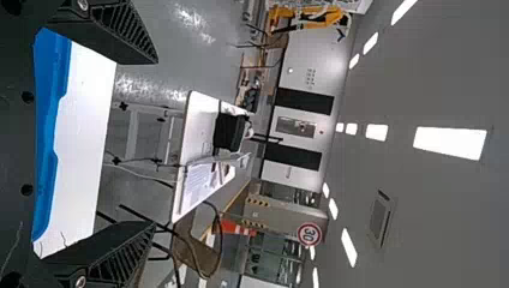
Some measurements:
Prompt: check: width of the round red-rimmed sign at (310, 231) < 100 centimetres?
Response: yep

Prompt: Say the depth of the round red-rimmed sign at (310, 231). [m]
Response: approx. 4.822 metres

